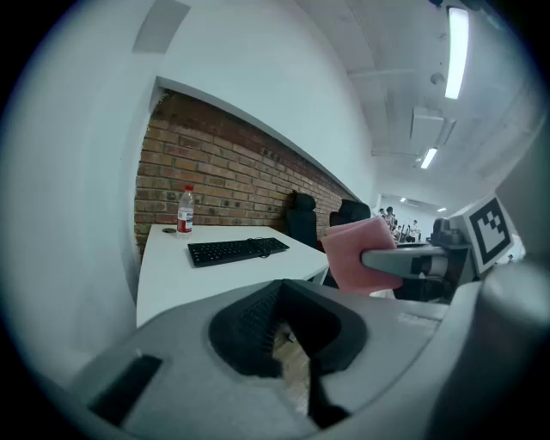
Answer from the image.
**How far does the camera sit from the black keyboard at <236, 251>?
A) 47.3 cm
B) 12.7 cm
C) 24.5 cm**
A) 47.3 cm

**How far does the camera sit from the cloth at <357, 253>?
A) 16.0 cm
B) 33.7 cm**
A) 16.0 cm

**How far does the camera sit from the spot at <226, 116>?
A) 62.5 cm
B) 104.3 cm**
A) 62.5 cm

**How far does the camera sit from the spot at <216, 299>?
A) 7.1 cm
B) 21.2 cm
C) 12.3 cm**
A) 7.1 cm

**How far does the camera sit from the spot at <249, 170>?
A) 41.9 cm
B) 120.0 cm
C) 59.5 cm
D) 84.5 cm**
D) 84.5 cm

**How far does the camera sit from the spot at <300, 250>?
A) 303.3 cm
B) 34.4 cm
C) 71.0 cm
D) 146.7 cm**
C) 71.0 cm

